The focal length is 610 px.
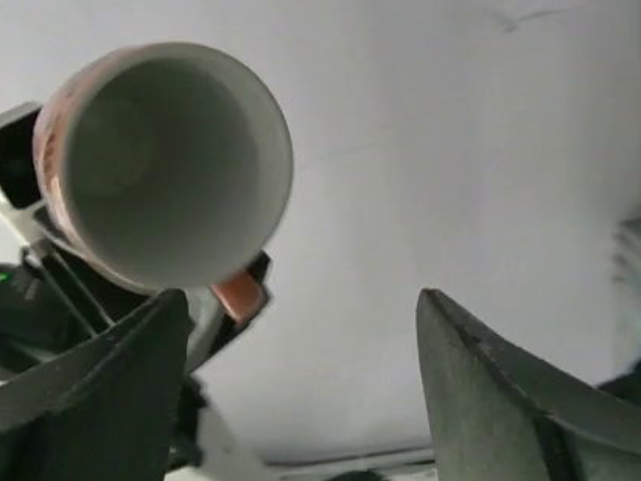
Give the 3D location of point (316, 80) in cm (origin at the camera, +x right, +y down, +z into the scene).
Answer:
(-0.4, -17.7, 66.7)

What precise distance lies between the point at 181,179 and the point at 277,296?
21.88 inches

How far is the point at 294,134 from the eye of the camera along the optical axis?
69.1 cm

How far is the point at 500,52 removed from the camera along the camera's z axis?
66.0 cm

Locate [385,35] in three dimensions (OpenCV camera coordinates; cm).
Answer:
(7.0, -22.2, 65.0)

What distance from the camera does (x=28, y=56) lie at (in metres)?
0.649

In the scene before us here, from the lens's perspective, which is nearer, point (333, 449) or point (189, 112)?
point (189, 112)

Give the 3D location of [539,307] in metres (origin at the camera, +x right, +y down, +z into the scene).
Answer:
(0.281, 0.086, 0.788)

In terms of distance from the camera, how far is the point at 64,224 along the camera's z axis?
152 millimetres

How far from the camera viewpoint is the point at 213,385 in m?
0.822

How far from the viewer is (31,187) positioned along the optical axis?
28.9cm

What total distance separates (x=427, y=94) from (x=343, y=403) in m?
0.429

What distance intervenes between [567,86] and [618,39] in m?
0.071

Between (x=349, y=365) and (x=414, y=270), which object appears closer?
(x=414, y=270)

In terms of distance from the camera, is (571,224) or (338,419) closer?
(571,224)

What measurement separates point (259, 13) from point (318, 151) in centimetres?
16.5

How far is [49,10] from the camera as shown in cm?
63.0

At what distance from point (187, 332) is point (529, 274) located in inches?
27.17

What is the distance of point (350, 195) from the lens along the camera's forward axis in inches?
28.42

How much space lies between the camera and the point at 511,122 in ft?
2.268

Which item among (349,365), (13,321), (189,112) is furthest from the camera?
(349,365)

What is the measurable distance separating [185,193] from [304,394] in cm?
65.3

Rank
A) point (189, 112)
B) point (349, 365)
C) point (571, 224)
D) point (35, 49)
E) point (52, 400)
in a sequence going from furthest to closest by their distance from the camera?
point (349, 365) > point (571, 224) > point (35, 49) > point (189, 112) > point (52, 400)
